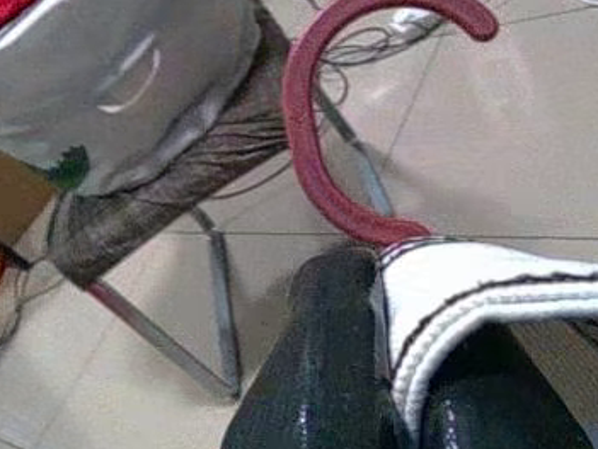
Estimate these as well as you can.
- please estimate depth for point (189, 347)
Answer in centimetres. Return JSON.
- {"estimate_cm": 131.3}
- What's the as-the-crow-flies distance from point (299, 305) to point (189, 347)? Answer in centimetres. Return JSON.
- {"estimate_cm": 127.6}
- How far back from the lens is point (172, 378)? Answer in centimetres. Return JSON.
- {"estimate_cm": 128.0}
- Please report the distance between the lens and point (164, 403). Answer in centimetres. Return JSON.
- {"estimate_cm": 125.2}
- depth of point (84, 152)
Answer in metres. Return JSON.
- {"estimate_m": 0.862}
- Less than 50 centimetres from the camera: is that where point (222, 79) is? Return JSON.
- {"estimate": false}
